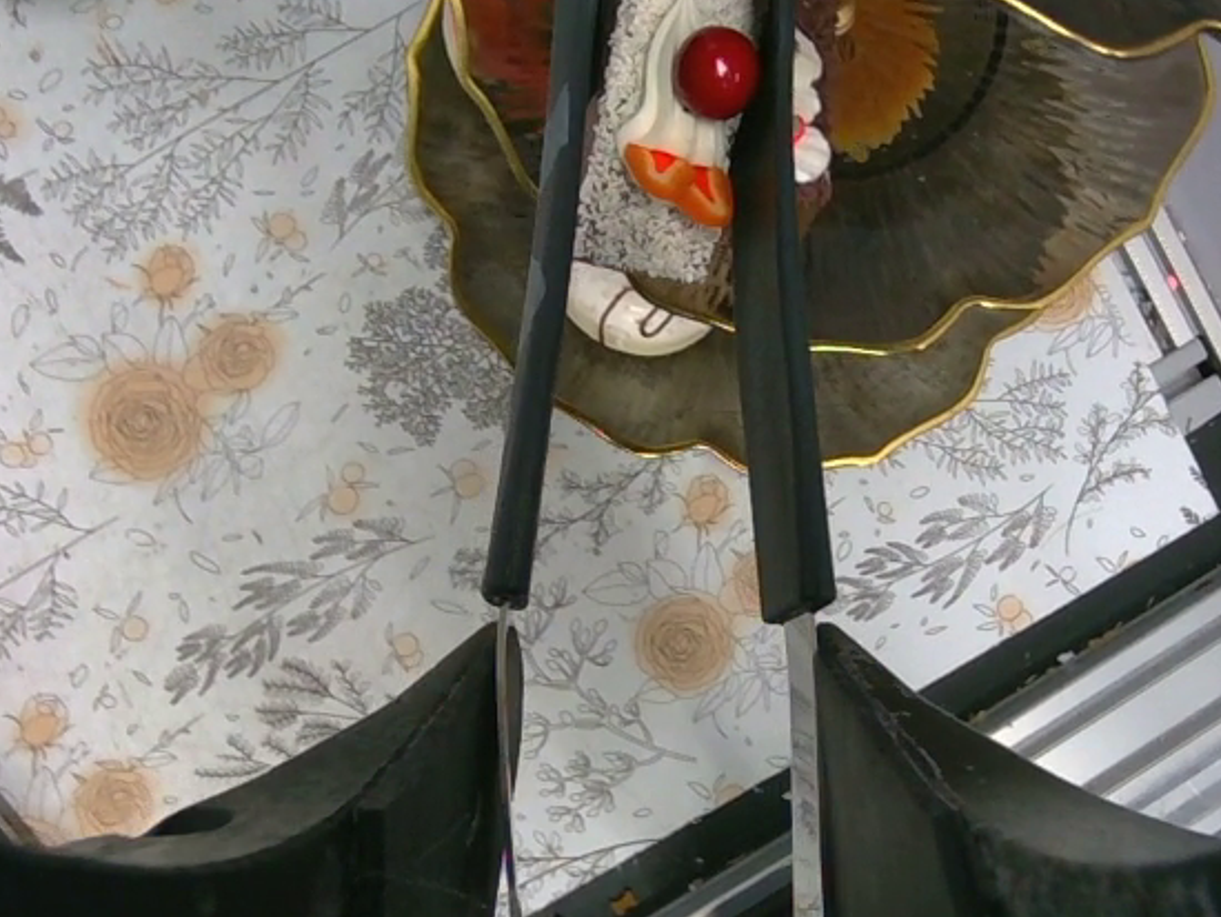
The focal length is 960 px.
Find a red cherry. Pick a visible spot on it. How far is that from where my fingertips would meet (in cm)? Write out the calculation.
Where the fingertips would meet: pixel (661, 646), depth ≈ 14.9 cm
Red cherry: pixel (718, 63), depth ≈ 14.3 cm
Forward = object depth − fingertip depth = 14.3 − 14.9 = -0.6 cm
Right of the fingertips ≈ 0.9 cm
Down from the fingertips ≈ -8.8 cm
Total distance = √(forward² + right² + down²) = √((-0.6)² + 0.9² + (-8.8)²) = 8.9 cm
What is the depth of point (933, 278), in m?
0.246
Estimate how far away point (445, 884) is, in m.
0.096
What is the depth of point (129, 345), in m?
0.355
